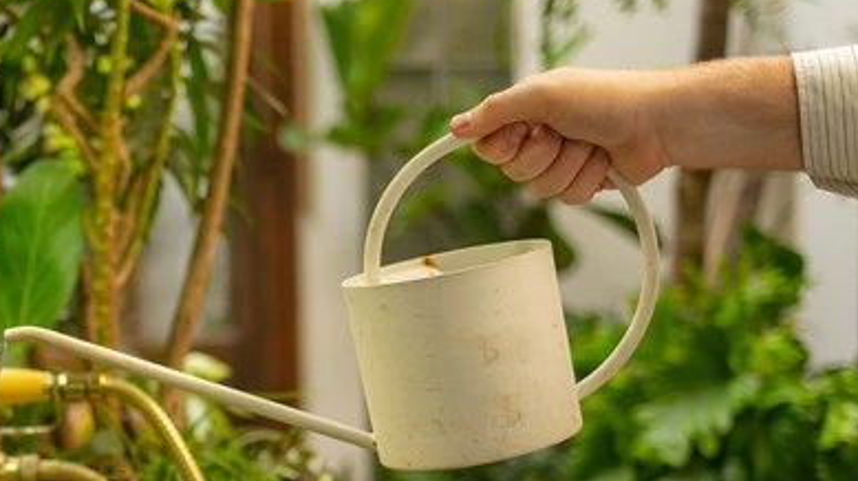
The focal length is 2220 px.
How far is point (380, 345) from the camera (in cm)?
132.8
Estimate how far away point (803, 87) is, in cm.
143.6
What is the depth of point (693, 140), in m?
1.425
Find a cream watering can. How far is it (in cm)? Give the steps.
Pixel: (442, 347)
Opposite edges: (5, 338), (649, 321)
Size in pixels = sqrt((649 - 5)^2 + (338 - 321)^2) = 644 px
Actual size: about 38.1 cm
Depth = focal length * actual size / size in pixels = 2220 * 38.1 / 644 = 131.3 cm
